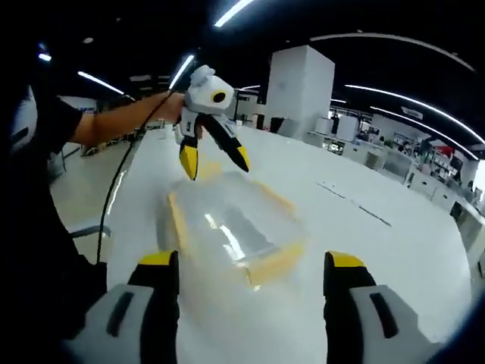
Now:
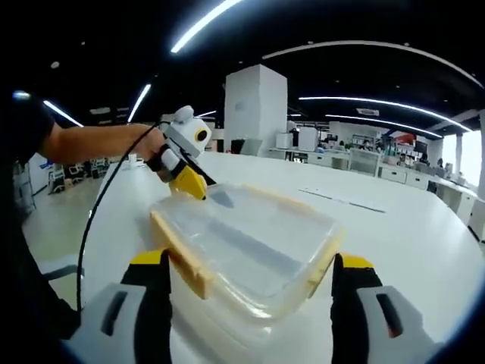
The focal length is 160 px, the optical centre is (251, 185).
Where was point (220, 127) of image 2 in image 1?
[262, 102]
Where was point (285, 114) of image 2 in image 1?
[328, 98]
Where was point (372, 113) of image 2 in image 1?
[416, 115]
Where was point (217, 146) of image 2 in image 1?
[257, 121]
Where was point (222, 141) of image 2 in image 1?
[262, 116]
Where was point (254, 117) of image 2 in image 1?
[296, 97]
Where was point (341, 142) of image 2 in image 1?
[381, 138]
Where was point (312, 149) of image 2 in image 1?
[350, 140]
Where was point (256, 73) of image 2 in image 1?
[302, 54]
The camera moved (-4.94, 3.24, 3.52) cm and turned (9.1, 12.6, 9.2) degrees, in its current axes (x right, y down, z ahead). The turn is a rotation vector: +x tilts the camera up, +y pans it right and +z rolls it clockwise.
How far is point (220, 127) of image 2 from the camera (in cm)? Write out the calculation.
Match in image 1: (262, 102)
Lens distortion: too large to triangulate
Depth ~ 401.9 cm
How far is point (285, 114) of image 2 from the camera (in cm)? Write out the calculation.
Match in image 1: (328, 98)
Lens distortion: too large to triangulate
Depth ~ 353.6 cm
